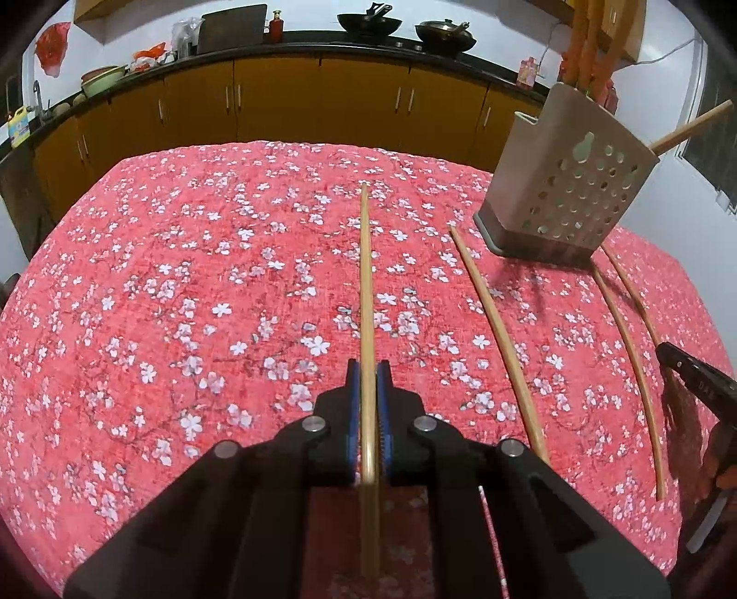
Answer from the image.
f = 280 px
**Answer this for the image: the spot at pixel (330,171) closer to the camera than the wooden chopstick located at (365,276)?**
No

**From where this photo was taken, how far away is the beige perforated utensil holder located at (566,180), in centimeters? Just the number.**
15.1

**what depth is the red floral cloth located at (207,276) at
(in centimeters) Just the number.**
15.3

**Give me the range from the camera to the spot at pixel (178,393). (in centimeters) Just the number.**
10.7

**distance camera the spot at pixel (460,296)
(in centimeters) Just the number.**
17.2

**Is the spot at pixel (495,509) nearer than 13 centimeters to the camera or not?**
Yes

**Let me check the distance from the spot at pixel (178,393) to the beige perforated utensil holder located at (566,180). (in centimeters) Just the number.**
26.8

